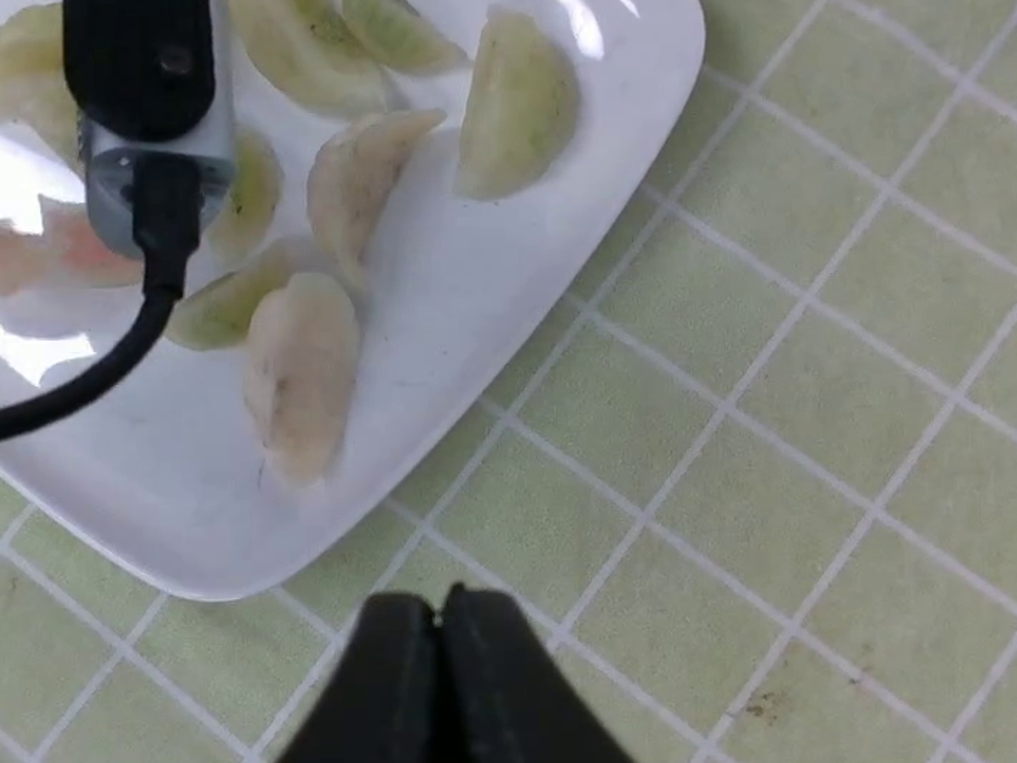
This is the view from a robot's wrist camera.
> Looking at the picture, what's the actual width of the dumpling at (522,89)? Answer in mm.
roughly 32 millimetres
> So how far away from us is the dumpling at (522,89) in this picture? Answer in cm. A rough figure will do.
roughly 38 centimetres
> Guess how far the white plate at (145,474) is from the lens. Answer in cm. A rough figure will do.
roughly 38 centimetres
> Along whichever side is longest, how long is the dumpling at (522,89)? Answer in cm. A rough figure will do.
roughly 5 centimetres
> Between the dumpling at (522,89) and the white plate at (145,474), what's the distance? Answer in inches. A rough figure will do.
roughly 6 inches
